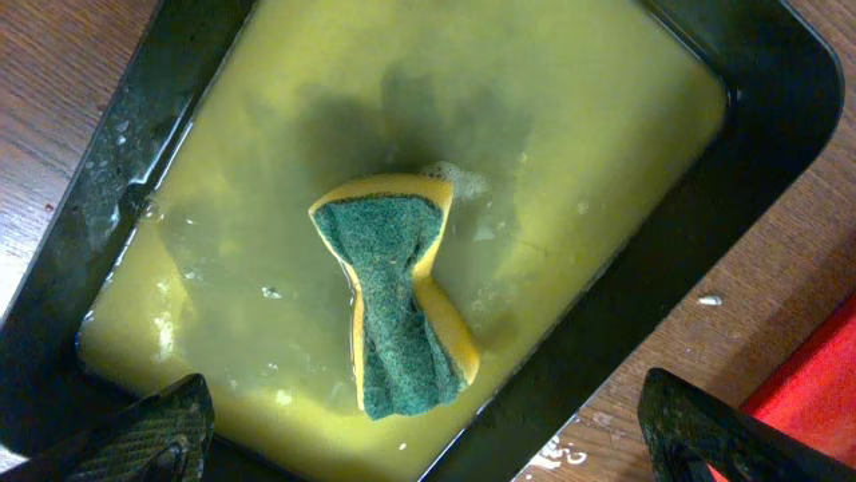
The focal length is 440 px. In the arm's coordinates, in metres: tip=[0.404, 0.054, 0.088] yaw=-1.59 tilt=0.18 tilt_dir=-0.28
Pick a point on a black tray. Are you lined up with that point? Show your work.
Black tray: at (771, 59)
Spot straight below the gripper: (417, 285)
Error right in the picture ≈ 0.118 m
Error up in the picture ≈ 0.078 m
Picture right, in the arm's axes = (cos(yaw), sin(yaw)) = (cos(-1.59), sin(-1.59)) = (-0.019, -1.000)
Picture up, in the arm's axes = (-sin(yaw), cos(yaw)) = (1.000, -0.019)
Move = error right · picture right + error up · picture up = 0.118 · (-0.019, -1.000) + 0.078 · (1.000, -0.019) = (0.076, -0.119) m
New position = tip + move = (0.404, 0.054) + (0.076, -0.119) = (0.480, -0.065) m
Length of the move = √(0.076² + (-0.119)²) = 0.141 m
Lined up (within 0.02 m)? 0.141 ≥ 0.02, so no
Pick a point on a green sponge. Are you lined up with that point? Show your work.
Green sponge: at (379, 218)
Spot straight below the gripper: (417, 285)
Error right in the picture ≈ -0.013 m
Error up in the picture ≈ 0.026 m
Picture right, in the arm's axes = (cos(yaw), sin(yaw)) = (cos(-1.59), sin(-1.59)) = (-0.019, -1.000)
Picture up, in the arm's axes = (-sin(yaw), cos(yaw)) = (1.000, -0.019)
Move = error right · picture right + error up · picture up = -0.013 · (-0.019, -1.000) + 0.026 · (1.000, -0.019) = (0.026, 0.013) m
New position = tip + move = (0.404, 0.054) + (0.026, 0.013) = (0.430, 0.067) m
Length of the move = √(0.026² + 0.013²) = 0.029 m
Lined up (within 0.02 m)? 0.029 ≥ 0.02, so no
